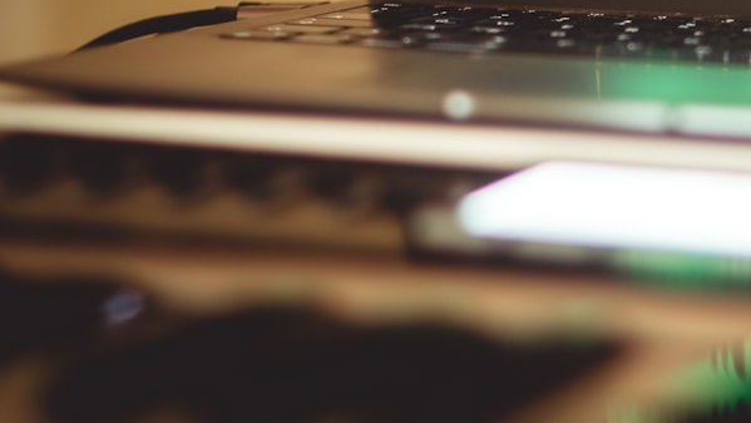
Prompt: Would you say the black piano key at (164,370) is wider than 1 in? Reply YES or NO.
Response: NO

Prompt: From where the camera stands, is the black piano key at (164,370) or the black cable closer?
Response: The black piano key

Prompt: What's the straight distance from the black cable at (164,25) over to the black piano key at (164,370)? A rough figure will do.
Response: ~12 in

